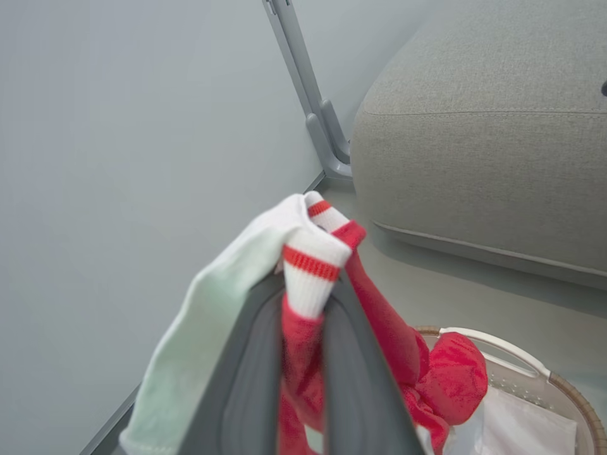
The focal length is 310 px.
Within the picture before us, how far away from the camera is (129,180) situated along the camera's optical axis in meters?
0.476

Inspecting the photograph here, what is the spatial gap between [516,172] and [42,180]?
610 millimetres

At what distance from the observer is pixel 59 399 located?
0.466 metres

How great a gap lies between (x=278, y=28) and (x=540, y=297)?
0.714m

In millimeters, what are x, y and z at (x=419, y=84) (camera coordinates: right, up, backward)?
(169, 208, -442)

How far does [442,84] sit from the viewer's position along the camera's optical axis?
0.419 m

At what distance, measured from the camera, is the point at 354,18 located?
0.801 m

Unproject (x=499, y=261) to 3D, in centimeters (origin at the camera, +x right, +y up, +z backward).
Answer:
(32.0, -5.5, -50.9)

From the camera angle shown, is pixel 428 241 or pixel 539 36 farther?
pixel 428 241

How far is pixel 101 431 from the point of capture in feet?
1.757

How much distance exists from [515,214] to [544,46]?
8.48 inches

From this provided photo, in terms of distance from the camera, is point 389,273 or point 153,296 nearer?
point 153,296

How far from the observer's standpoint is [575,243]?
394 mm

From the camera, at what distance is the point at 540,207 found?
1.264 feet

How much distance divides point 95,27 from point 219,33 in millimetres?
209

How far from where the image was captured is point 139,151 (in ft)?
1.563

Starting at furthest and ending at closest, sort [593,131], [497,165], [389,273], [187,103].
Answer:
[389,273] > [187,103] > [497,165] > [593,131]

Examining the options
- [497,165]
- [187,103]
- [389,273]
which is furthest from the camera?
[389,273]

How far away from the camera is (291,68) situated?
68.4 centimetres

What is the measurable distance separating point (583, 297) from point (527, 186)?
26.9 cm

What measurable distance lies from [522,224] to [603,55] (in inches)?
8.35

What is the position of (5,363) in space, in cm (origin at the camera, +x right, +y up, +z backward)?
(-41.7, -19.2, -40.0)

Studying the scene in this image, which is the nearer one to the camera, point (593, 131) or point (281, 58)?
point (593, 131)
